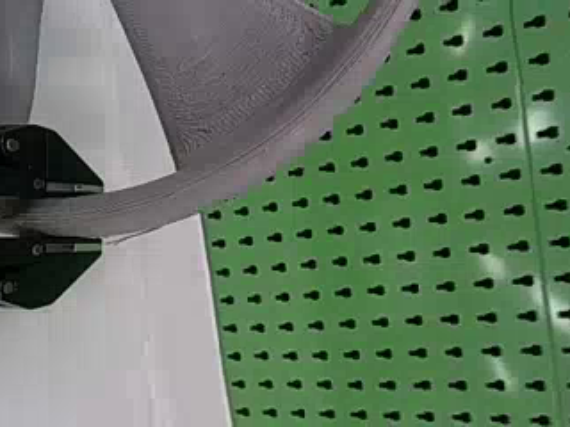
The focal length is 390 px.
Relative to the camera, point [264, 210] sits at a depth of 63.7 cm.
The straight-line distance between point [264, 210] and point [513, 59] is 41.4 cm.
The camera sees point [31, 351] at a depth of 30.5 cm.
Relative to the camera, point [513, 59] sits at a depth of 54.9 cm.
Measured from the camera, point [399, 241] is 59.2 cm away.
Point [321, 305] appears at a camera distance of 62.2 cm.
